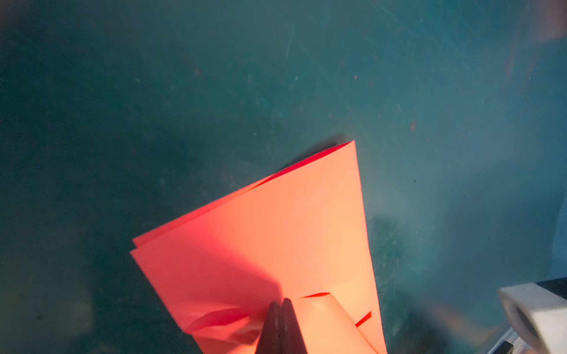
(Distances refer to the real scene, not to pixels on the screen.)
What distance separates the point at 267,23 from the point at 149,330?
11.5 centimetres

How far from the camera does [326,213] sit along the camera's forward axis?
0.327 feet

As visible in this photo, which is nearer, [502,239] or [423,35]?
[423,35]

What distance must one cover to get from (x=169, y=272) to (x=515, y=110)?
29.6 centimetres

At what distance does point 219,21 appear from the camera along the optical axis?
6.7 cm

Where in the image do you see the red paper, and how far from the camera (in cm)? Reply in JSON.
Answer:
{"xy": [276, 230], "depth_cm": 8.8}

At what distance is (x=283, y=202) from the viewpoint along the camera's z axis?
0.289 ft

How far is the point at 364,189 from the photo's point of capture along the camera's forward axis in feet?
0.364

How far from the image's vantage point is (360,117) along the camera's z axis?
0.101 m

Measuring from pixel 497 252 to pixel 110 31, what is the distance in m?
0.361

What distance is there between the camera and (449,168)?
148mm

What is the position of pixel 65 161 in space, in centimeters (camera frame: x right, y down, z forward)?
(-6.1, -0.6, 5.6)

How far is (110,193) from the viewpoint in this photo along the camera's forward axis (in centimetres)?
6.1

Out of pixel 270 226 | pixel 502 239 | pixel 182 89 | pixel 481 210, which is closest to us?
pixel 182 89

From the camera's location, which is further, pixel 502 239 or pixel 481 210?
pixel 502 239

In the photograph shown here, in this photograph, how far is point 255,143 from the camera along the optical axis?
0.079 metres

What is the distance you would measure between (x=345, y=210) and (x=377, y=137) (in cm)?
4.2

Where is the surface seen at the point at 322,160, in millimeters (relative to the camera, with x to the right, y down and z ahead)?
(20, -10, 94)
